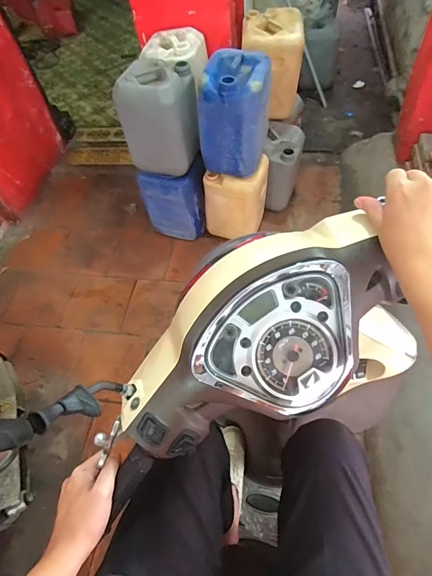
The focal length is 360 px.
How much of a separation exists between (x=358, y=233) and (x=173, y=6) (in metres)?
1.662

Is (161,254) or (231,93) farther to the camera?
(161,254)

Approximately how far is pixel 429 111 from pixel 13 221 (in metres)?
2.220

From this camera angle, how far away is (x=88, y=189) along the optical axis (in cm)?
203.5

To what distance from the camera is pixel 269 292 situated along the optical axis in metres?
0.416

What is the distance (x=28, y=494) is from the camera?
0.997m

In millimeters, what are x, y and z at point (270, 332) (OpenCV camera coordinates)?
(65, 53, 421)

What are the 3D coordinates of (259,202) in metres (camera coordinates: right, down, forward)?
(0.202, -0.400, 1.671)

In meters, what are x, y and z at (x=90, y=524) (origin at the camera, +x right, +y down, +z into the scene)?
(-0.140, 0.264, 0.398)

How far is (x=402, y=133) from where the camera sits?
1.970 m

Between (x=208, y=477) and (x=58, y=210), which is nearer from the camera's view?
(x=208, y=477)

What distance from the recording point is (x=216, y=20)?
1.555 m

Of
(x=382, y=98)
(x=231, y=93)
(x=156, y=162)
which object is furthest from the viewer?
(x=382, y=98)

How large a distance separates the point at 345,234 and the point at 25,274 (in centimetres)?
174.6

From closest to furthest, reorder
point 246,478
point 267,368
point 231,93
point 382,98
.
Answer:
point 267,368 → point 246,478 → point 231,93 → point 382,98

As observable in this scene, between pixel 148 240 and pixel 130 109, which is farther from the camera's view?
pixel 148 240

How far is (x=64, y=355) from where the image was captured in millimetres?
1597

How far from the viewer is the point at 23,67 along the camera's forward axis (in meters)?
1.855

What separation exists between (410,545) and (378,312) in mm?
913

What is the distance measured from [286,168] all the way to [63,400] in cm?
163.4

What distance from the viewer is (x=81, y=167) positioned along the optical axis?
6.993ft

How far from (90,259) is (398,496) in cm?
159.6

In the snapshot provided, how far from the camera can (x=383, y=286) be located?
415 millimetres
